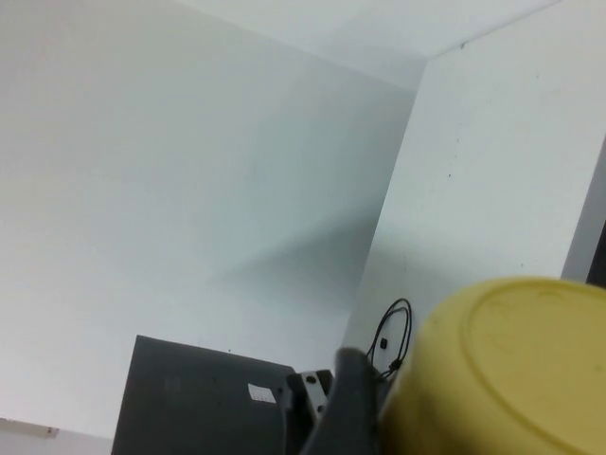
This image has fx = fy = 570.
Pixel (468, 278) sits 0.81 m from the camera.
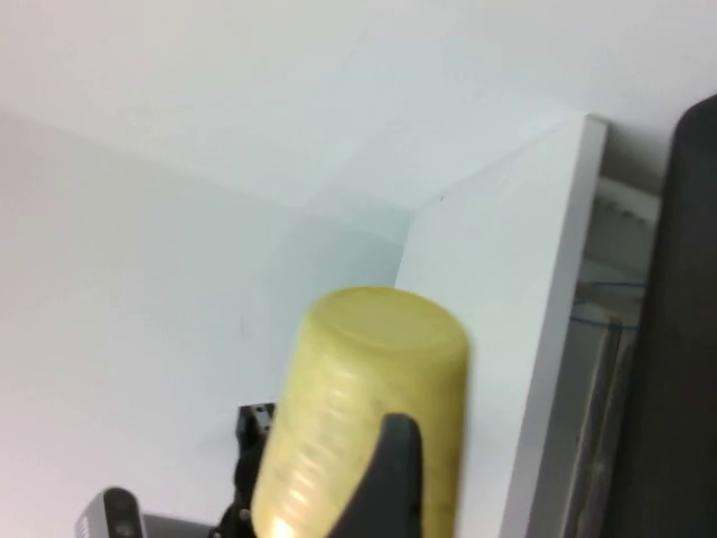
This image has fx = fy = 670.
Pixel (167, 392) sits 1.21 m from the camera.
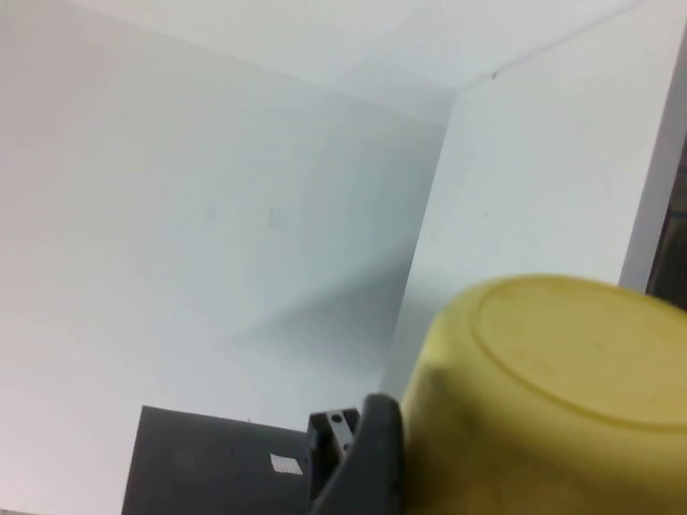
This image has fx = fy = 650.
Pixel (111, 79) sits 1.03 m from the camera.
